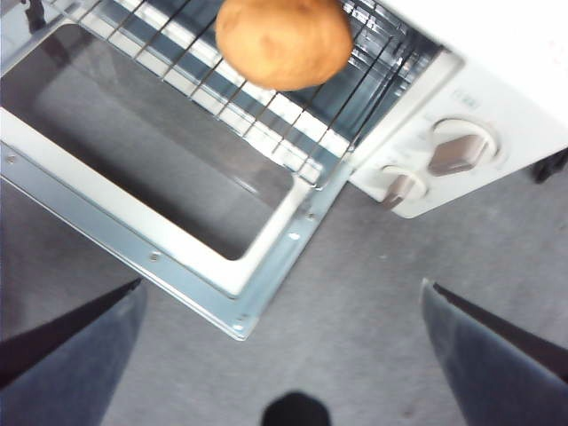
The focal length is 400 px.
**Question:** Tell me the along-axis distance from the gripper's tips to the potato seen at (284,40). [cm]
**Answer:** The potato seen at (284,40): 13 cm.

**Question:** What is the two-direction offset between the gripper axis and the potato seen at (284,40) in cm?
**Answer:** Shift 0 cm to the left and 8 cm up.

